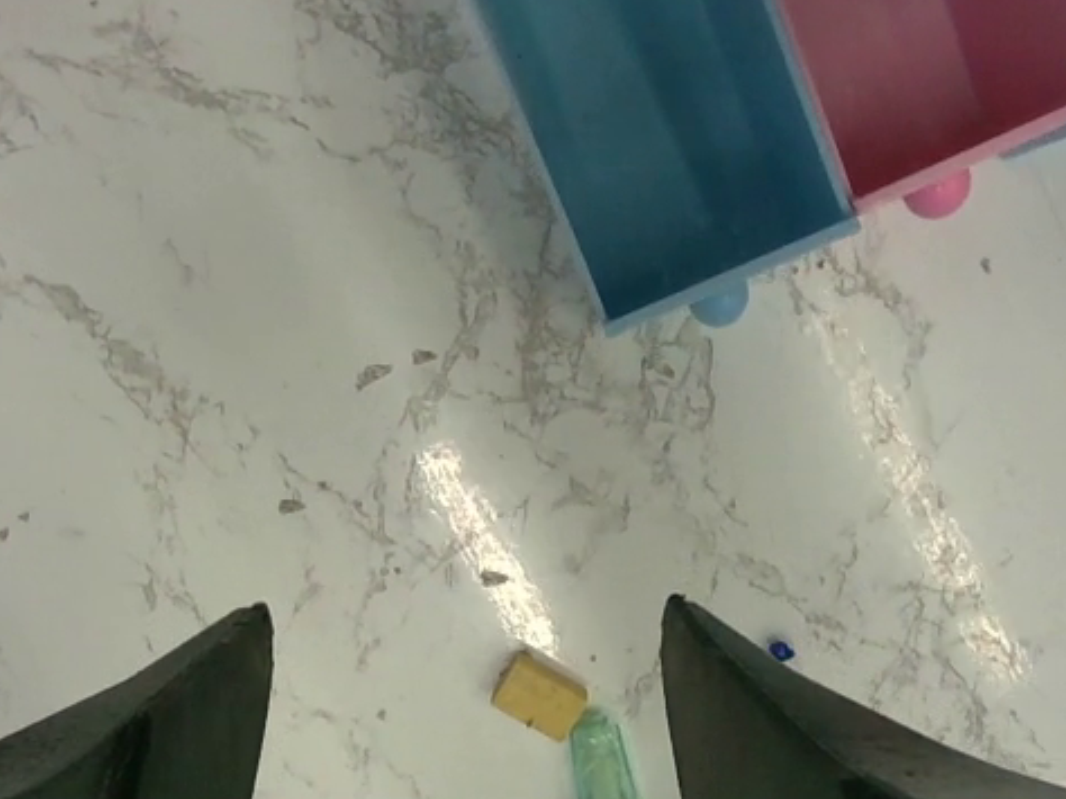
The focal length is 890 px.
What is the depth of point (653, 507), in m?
0.338
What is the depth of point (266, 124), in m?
0.324
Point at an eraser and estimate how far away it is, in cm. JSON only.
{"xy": [540, 694], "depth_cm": 34.4}
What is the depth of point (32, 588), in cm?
37.0
